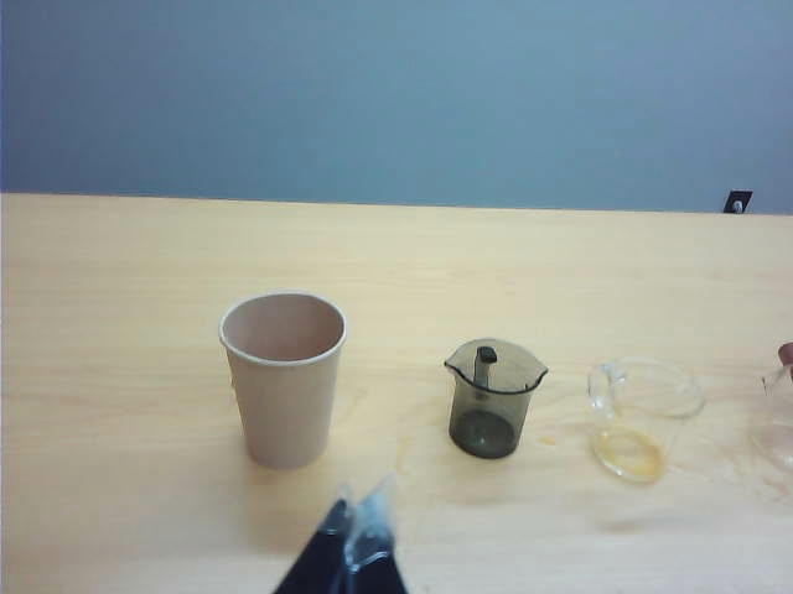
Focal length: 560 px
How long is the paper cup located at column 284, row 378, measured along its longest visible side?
11.1 cm

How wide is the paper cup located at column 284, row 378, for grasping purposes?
5.9 cm

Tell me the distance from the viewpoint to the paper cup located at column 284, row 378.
30.6 cm

